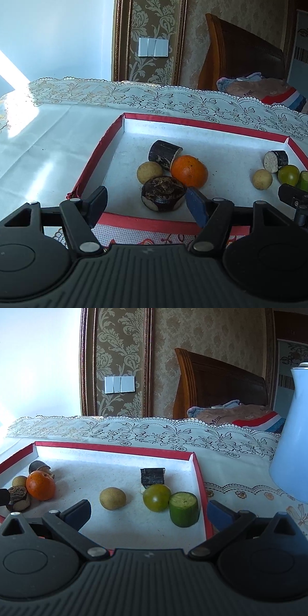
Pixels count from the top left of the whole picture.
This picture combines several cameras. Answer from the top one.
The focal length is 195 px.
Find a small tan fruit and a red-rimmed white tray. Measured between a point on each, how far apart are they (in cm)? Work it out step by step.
Small tan fruit: pixel (149, 173), depth ≈ 21.2 cm
Red-rimmed white tray: pixel (108, 139), depth ≈ 25.4 cm
Difference across the image ≈ 6.6 cm
Depth difference = 25.4 − 21.2 = 4.2 cm
Total distance = √(difference across the image² + depth difference²) = √(6.6² + 4.2²) = 7.8 cm
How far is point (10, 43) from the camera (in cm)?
52.6
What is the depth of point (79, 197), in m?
0.16
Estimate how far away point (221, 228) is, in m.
0.07
